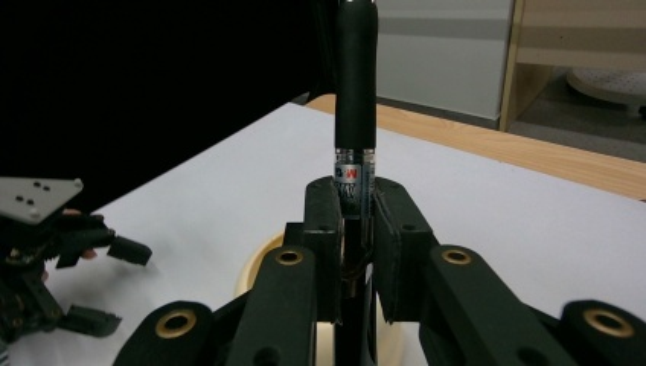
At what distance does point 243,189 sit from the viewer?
453 millimetres

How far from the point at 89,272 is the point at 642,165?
650 millimetres

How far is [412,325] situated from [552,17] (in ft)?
4.441

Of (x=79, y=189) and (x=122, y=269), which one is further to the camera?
(x=122, y=269)

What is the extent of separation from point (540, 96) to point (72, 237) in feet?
6.477

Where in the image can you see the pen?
(355,75)

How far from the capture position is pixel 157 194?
485 millimetres

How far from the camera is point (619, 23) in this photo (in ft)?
3.495

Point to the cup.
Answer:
[252,275]

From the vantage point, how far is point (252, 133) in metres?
0.584

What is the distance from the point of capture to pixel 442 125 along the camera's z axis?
52.2 cm

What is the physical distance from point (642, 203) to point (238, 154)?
19.49 inches

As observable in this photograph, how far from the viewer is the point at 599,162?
0.394m

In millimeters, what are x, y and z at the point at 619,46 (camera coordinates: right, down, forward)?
(984, -451, 1093)

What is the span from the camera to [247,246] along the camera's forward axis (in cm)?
36.7

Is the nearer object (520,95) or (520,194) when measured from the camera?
(520,194)

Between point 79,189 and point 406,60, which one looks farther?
point 406,60

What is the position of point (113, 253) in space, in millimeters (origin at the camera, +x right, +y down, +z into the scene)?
(-220, 75, 346)

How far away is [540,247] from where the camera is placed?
0.968 feet
